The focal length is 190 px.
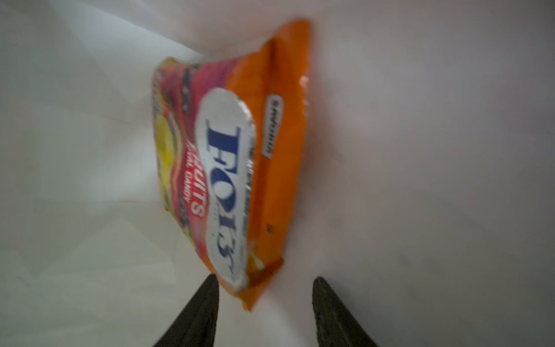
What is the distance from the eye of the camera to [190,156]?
0.107m

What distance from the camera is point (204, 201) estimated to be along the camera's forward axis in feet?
0.352

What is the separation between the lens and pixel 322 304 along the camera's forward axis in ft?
0.256

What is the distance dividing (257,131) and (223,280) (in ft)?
0.243

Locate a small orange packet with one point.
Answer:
(240, 150)

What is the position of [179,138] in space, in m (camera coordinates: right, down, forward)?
(-0.050, -0.020, 0.113)

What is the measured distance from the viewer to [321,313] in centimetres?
7.9

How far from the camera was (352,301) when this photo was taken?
8.3 centimetres

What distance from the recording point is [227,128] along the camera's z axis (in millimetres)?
81

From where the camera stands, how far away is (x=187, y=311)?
0.231 ft

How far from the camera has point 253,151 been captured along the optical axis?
0.258 ft

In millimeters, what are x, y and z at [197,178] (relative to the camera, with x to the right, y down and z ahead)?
(-38, 2, 107)
